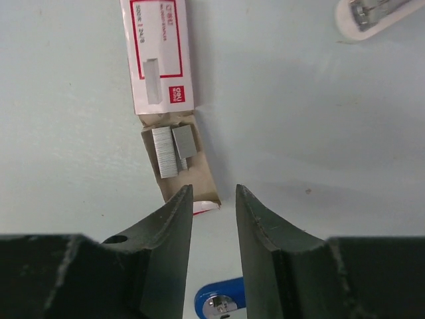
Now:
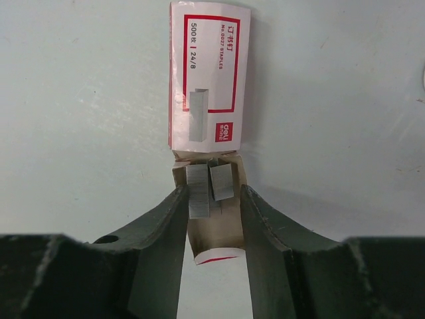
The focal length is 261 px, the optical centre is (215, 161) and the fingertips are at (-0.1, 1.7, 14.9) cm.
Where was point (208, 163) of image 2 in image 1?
[170, 126]
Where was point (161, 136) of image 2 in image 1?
[131, 112]
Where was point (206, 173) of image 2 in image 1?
[170, 134]
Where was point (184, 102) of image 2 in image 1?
[140, 72]
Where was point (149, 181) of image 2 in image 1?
[129, 154]
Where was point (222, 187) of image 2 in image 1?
[185, 146]
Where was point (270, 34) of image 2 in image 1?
[204, 8]
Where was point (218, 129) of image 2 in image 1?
[172, 92]
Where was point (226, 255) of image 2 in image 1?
[201, 209]
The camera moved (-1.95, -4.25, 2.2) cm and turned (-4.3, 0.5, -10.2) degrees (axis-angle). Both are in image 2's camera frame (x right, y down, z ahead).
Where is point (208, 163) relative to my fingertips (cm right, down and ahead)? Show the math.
In image 1: (170, 126)
Lens distortion: small
Without the rotation = (170, 126) rotated by (4.3, -0.5, 10.2) degrees = (176, 98)
Parallax in y = 98 − 163 = -65 px
Pixels from centre = 98 − 161 = -63 px
Depth = (focal length × move down − pixels from centre × move ahead) ÷ parallax = (261 × (-4.25) − (-63) × 2.2) ÷ (-65) = (-1109.25 − (-138.6)) ÷ (-65) = -970.65 ÷ (-65) = 14.9 cm
Right of the camera = (x − centre x) × depth ÷ focal length = (208 − 215) × 14.9 ÷ 261 = -0.4 cm
Down from the camera = (y − centre y) × depth ÷ focal length = (163 − 161) × 14.9 ÷ 261 = 0.1 cm
From the fingertips = (right, down, depth) − fingertips = (-0.4, 0.1, 14.9) − (-0.1, 1.7, 14.9) = (-0.3, -1.6, 0.0) cm
Between the fingers? maybe
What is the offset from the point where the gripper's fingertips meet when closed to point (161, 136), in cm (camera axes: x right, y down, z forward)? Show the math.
In image 1: (131, 112)
Lens distortion: small
Without the rotation = (131, 112) rotated by (4.3, -0.5, 10.2) degrees = (139, 77)
Parallax in y = 77 − 136 = -59 px
Pixels from centre = 77 − 161 = -84 px
Depth = (focal length × move down − pixels from centre × move ahead) ÷ parallax = (261 × (-4.25) − (-84) × 2.2) ÷ (-59) = (-1109.25 − (-184.8)) ÷ (-59) = -924.45 ÷ (-59) = 15.7 cm
Right of the camera = (x − centre x) × depth ÷ focal length = (161 − 215) × 15.7 ÷ 261 = -3.2 cm
Down from the camera = (y − centre y) × depth ÷ focal length = (136 − 161) × 15.7 ÷ 261 = -1.5 cm
From the fingertips = (right, down, depth) − fingertips = (-3.2, -1.5, 15.7) − (-0.1, 1.7, 14.9) = (-3.1, -3.2, 0.8) cm
Between the fingers? no
